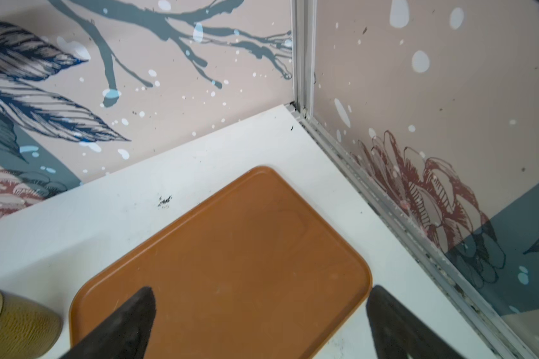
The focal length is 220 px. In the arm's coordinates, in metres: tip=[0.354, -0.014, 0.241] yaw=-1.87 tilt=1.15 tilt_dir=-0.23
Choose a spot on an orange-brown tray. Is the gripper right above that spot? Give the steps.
Orange-brown tray: pixel (259, 281)
Going straight down, the gripper lands at: (290, 337)
Gap right in the picture ≈ -0.039 m
Gap up in the picture ≈ 0.063 m
Picture right, in the arm's axes = (cos(yaw), sin(yaw)) = (cos(-1.87), sin(-1.87)) = (-0.295, -0.956)
Picture up, in the arm's axes = (-sin(yaw), cos(yaw)) = (0.956, -0.295)
Move = gap right × picture right + gap up × picture up = -0.039 × (-0.295, -0.956) + 0.063 × (0.956, -0.295) = (0.072, 0.019) m
New position = tip + move = (0.354, -0.014) + (0.072, 0.019) = (0.426, 0.005) m
Length of the move = √(0.072² + 0.019²) = 0.074 m
Lined up (within 0.02 m)? 0.074 ≥ 0.02, so no
